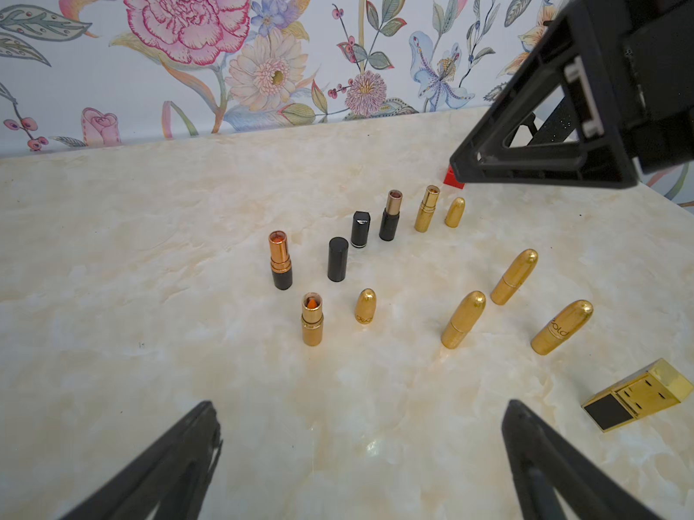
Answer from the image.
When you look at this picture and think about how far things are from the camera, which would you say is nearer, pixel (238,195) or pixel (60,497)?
pixel (60,497)

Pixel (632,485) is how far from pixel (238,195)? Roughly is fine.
~48cm

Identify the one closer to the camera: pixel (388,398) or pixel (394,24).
pixel (388,398)

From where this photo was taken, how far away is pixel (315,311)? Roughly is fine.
~24cm

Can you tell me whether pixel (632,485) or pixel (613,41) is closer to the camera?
pixel (613,41)

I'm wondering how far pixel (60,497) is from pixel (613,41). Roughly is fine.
~36cm

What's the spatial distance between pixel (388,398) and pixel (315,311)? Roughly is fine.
~10cm

